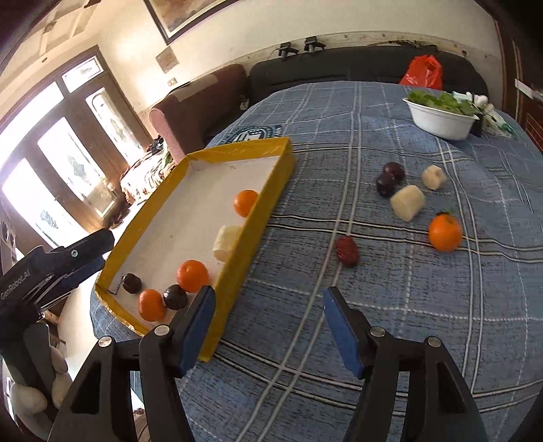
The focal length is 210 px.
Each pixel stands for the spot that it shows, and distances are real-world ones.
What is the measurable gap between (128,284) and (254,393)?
0.693ft

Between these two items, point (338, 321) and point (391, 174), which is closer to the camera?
point (338, 321)

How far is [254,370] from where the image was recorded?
0.14 m

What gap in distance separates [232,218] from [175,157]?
1370 mm

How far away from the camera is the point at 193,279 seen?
198mm

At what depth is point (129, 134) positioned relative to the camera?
2368 millimetres

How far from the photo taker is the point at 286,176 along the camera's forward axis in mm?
277

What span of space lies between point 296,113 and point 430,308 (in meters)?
0.50

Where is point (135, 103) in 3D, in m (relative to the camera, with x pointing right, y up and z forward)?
(-2.019, 1.993, 2.211)

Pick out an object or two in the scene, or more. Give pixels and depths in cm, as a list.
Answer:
- dark red oblong date (347,251): 17.8 cm
- blue checked worktop (424,306): 13.1 cm

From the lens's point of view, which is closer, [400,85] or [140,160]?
[400,85]

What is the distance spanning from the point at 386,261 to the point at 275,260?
11.0 cm

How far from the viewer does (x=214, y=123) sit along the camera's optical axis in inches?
54.14

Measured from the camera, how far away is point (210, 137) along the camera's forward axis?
51.28 inches

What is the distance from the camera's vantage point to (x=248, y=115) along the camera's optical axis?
52.8cm

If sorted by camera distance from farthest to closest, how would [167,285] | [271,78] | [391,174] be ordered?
[271,78] → [167,285] → [391,174]

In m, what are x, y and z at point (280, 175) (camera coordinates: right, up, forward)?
(0.016, 0.076, 0.260)

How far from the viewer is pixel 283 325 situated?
16.7 cm
